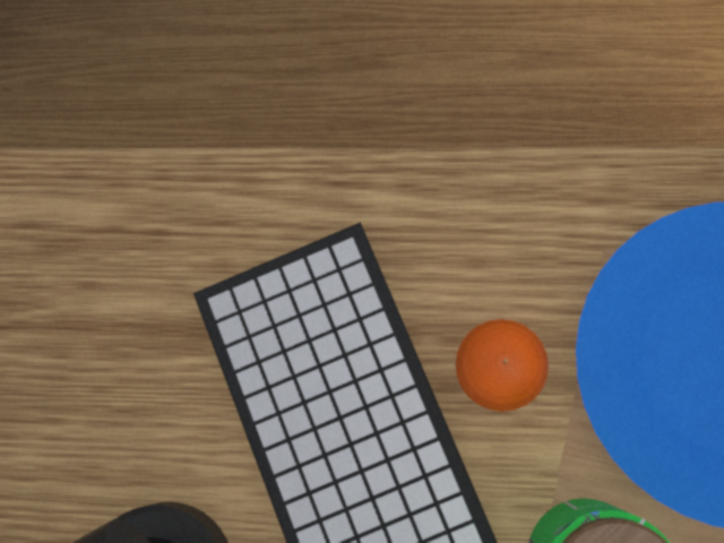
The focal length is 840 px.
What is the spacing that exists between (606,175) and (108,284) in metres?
0.371

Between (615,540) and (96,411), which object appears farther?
(96,411)

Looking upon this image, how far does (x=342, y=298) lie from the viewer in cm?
58.9

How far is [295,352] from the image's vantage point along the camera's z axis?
0.582 metres

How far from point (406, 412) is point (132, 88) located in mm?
961

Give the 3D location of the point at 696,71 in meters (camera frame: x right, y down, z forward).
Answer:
(0.505, -0.302, 1.272)

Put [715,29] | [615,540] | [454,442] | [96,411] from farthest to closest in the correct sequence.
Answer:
[715,29] > [96,411] > [454,442] > [615,540]

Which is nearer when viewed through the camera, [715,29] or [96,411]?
[96,411]

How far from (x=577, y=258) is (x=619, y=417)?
0.372 ft

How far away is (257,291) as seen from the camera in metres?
0.592

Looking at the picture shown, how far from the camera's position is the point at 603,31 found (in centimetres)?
129.8

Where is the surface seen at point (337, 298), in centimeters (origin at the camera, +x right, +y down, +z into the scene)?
(-1.7, 1.9, 58.9)

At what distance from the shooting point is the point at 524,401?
1.765ft

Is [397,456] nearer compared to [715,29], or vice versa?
[397,456]

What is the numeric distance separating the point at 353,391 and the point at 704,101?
927 millimetres

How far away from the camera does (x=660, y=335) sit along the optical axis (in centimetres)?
57.4

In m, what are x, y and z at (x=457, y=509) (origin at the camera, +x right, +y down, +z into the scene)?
(0.063, 0.156, 0.553)

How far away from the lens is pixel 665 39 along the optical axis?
50.64 inches

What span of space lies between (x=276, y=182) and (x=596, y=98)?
0.802 metres

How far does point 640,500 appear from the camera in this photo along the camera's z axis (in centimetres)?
56.0

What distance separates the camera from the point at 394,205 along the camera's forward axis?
612 mm

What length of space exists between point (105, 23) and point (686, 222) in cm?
109.1

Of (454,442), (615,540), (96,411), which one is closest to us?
(615,540)
